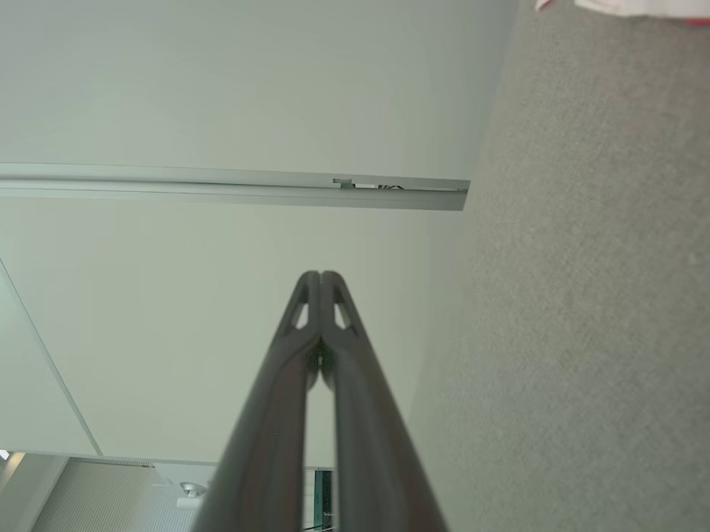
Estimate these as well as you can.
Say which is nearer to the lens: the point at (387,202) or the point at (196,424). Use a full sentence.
Comparing the point at (387,202) with the point at (196,424), the nearer to the camera is the point at (387,202).

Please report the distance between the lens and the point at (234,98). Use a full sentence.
The point at (234,98) sits 60.1 cm from the camera.

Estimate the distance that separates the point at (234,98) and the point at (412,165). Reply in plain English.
Straight-line distance, the point at (234,98) to the point at (412,165): 33.4 cm.

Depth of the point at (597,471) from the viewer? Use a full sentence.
Measured from the camera, the point at (597,471) is 18.9 cm away.

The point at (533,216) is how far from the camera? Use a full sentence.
Looking through the camera, the point at (533,216) is about 25.6 cm away.

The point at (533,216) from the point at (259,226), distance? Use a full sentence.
In the real scene, the point at (533,216) and the point at (259,226) are separated by 57.7 cm, point to point.

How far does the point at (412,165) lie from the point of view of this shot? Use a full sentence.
The camera sees the point at (412,165) at a depth of 67.5 cm.

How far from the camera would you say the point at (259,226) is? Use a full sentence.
The point at (259,226) lies at roughly 73.5 cm from the camera.

